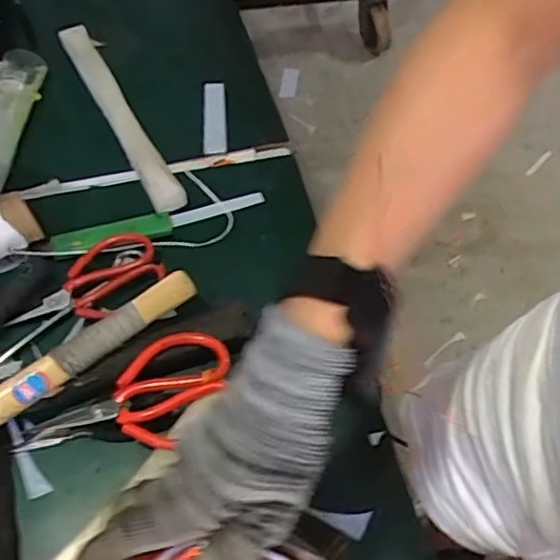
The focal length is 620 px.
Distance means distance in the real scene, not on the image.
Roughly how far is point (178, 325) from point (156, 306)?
30mm

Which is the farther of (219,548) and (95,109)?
(95,109)

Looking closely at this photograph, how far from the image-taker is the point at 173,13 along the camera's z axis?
0.80 m

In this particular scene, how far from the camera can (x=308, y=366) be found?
0.29 meters

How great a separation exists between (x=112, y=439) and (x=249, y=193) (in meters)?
0.28

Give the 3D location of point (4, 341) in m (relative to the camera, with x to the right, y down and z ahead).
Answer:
(-0.247, 0.055, 0.548)

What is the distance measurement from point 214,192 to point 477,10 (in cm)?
36.4

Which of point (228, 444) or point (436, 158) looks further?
point (436, 158)

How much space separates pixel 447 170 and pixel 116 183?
40.3cm

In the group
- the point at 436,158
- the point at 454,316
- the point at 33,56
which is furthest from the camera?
the point at 454,316

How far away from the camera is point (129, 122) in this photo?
65.0 cm

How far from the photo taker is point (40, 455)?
50.3cm

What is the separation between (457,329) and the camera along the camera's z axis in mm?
1361

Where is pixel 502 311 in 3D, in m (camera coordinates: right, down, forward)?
(0.487, 0.069, 1.386)

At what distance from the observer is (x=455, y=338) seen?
4.439ft

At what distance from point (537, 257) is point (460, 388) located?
100.4 centimetres

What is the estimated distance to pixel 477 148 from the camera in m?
0.33

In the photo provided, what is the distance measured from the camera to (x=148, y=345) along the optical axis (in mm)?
522

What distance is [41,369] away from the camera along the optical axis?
48.7 cm

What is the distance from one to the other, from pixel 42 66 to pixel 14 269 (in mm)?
256

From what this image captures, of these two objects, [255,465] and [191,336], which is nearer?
[255,465]

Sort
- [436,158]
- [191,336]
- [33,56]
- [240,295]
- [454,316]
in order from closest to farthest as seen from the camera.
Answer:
[436,158]
[191,336]
[240,295]
[33,56]
[454,316]

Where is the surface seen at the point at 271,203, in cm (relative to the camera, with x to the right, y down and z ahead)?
(-0.9, -7.8, 62.9)
